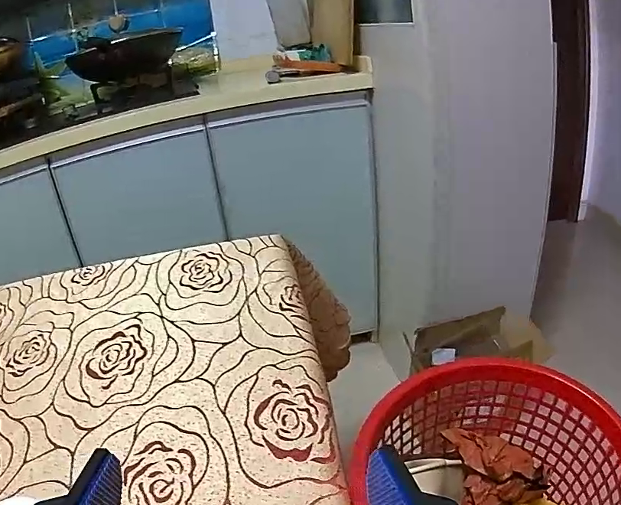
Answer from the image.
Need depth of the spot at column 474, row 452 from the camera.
30.9 centimetres

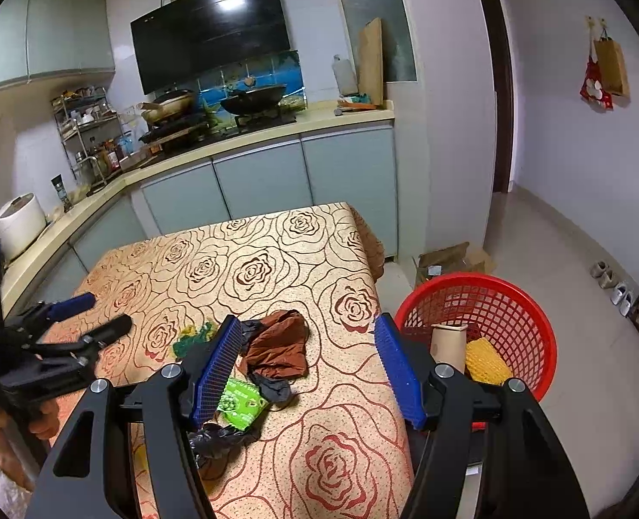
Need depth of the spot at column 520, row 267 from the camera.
115.8 centimetres

